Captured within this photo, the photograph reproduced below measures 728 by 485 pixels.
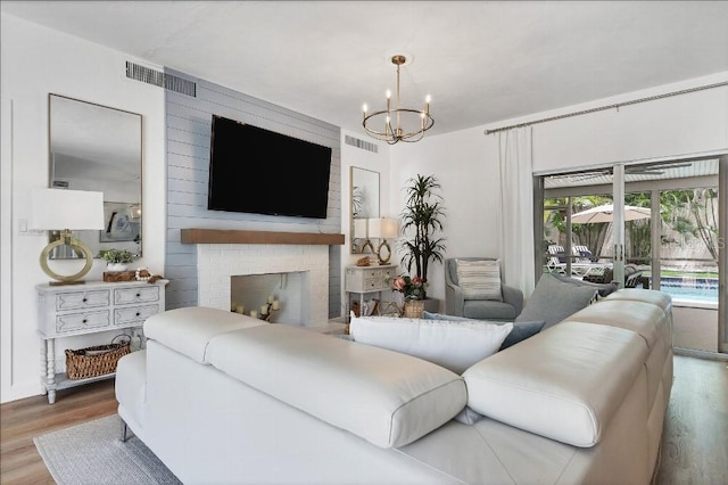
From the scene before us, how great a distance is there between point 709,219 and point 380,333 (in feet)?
13.4

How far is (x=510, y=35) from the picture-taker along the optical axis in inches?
110

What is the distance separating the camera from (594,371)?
911mm

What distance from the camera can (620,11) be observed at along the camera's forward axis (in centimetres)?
253

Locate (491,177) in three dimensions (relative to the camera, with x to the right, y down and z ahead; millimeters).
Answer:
(1589, -812, 4855)

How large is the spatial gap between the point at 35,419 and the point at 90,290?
2.59 ft

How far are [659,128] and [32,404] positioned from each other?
556 cm

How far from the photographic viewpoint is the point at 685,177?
3.78 metres

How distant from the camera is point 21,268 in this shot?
260 centimetres

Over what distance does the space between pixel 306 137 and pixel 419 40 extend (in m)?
2.01

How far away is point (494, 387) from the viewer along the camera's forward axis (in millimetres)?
859

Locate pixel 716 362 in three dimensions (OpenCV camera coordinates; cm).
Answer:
(308, 105, 342)

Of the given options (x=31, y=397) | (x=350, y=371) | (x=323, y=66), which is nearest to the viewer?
(x=350, y=371)

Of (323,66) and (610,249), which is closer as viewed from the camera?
(323,66)

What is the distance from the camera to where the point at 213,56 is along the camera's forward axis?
3.15 metres

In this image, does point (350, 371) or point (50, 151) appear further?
point (50, 151)

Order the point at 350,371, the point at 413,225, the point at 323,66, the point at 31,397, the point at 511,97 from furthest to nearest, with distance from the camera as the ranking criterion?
the point at 413,225 → the point at 511,97 → the point at 323,66 → the point at 31,397 → the point at 350,371

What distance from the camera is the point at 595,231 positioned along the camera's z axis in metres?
4.29

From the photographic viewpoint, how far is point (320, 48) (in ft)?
9.79

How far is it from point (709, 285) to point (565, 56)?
8.49 feet

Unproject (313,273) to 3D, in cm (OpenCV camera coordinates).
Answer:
(-58, 36, 452)

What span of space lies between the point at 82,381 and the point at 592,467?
2.98 m

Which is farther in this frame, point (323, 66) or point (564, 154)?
point (564, 154)
